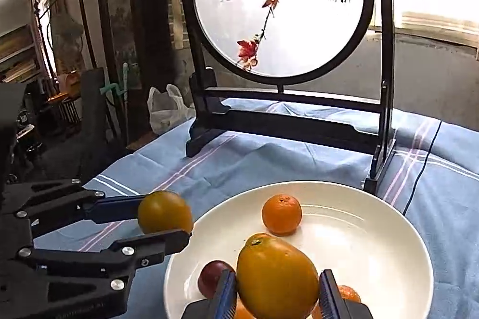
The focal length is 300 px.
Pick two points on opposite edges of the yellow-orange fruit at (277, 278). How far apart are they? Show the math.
True size: about 3.4 cm
Opposite edges: (254, 317), (296, 248)
Size in pixels = sqrt((296 - 254)^2 + (317 - 248)^2) = 81 px
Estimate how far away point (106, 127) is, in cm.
178.7
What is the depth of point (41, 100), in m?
3.088
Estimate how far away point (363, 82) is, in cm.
104.5
